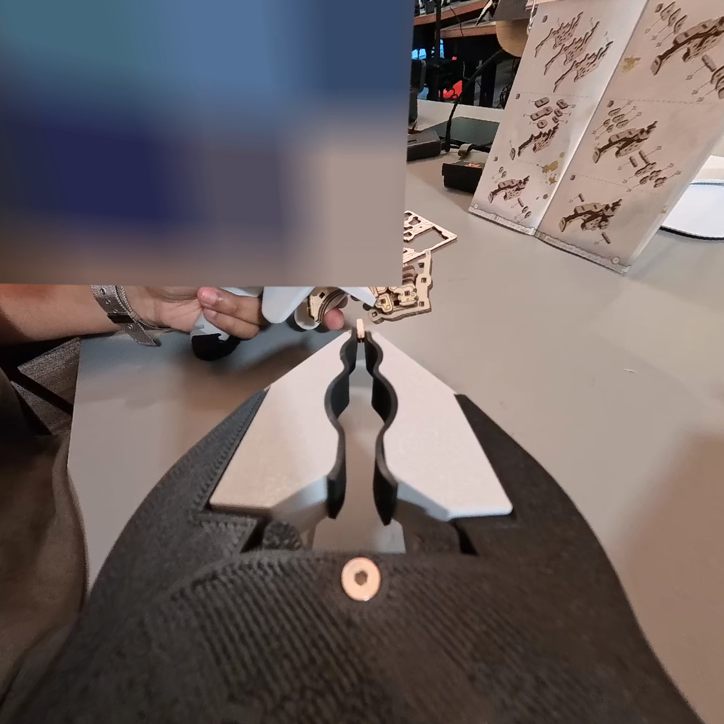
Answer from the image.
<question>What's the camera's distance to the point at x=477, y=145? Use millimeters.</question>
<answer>492 millimeters</answer>
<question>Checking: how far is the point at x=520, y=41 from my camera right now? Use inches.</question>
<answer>12.3 inches</answer>
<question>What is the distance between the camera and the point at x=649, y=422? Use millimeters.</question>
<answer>176 millimeters</answer>
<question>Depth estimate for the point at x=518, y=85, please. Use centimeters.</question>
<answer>29.4 centimeters</answer>
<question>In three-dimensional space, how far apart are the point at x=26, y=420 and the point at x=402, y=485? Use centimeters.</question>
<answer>34.2 centimeters</answer>
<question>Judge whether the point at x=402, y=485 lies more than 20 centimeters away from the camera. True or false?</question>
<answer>False</answer>
